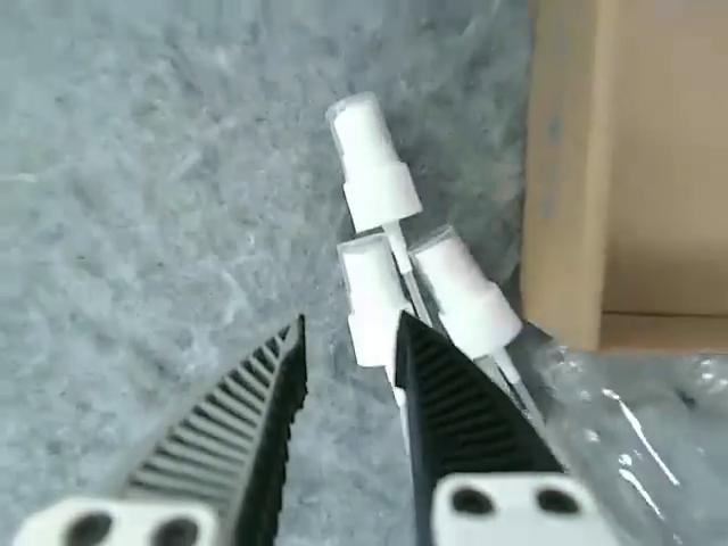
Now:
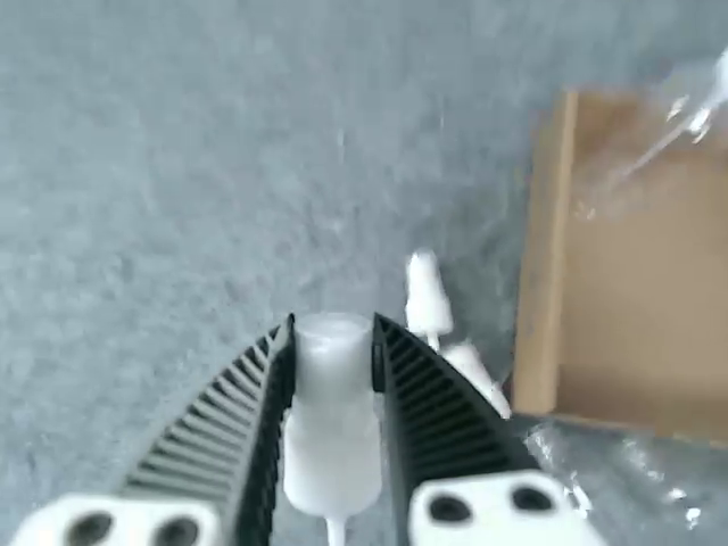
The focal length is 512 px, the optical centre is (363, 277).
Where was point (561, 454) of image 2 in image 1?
[589, 363]
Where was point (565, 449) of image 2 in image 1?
[596, 356]
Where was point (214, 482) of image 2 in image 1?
on the gripper
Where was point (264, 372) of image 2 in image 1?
on the gripper
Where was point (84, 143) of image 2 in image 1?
out of view
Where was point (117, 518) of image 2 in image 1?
on the gripper
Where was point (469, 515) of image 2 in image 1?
on the gripper
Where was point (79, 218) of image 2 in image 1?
out of view
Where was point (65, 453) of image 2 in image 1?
out of view
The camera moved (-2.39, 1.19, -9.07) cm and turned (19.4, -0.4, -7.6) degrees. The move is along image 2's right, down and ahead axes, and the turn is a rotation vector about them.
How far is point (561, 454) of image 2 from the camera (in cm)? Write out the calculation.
Same point in image 1: (589, 363)
Lens distortion: small
With the camera's turn undone = (589, 363) rotated by (-19.4, 0.4, 7.6) degrees = (597, 596)
Parallax in y = 596 - 454 = 142 px
Pixels from centre = 596 - 277 = 319 px
Depth = (focal length * move down - pixels from centre * move ahead) / parallax = (512 * 1.19 - 319 * (-9.07)) / 142 = (609.28 - (-2893.33)) / 142 = 3502.61 / 142 = 24.7 cm
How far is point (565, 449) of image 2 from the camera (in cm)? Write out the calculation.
Same point in image 1: (596, 356)
Lens distortion: small
With the camera's turn undone = (596, 356) rotated by (-19.4, 0.4, 7.6) degrees = (605, 588)
Parallax in y = 588 - 449 = 139 px
Pixels from centre = 588 - 277 = 311 px
Depth = (focal length * move down - pixels from centre * move ahead) / parallax = (512 * 1.19 - 311 * (-9.07)) / 139 = (609.28 - (-2820.77)) / 139 = 3430.05 / 139 = 24.7 cm
